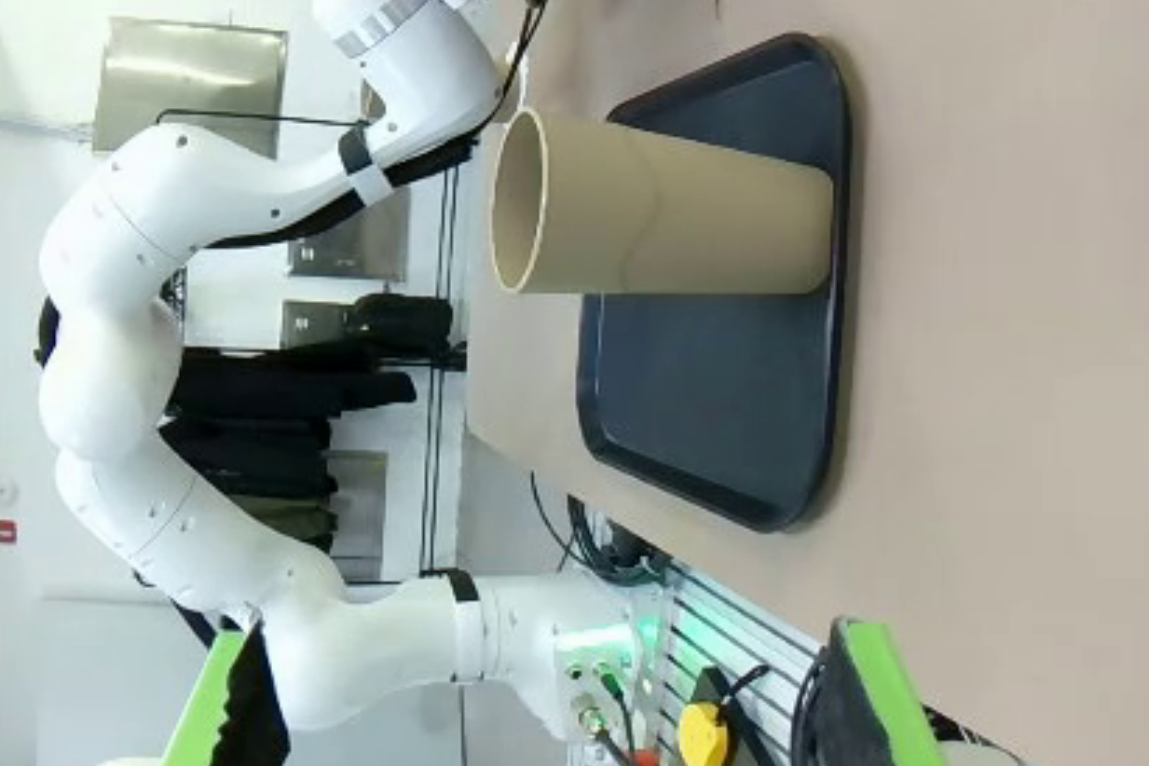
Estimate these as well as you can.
Set the gripper width for the cup at (608, 208): how wide is it, in m? Just the number.
0.072
In the real world, how long is the cup at (608, 208), in m? Just the number.
0.170
I need the actual distance from the cup at (608, 208) to the black tray at (705, 389), not the on-screen one. Measure in m. Just the number.
0.214
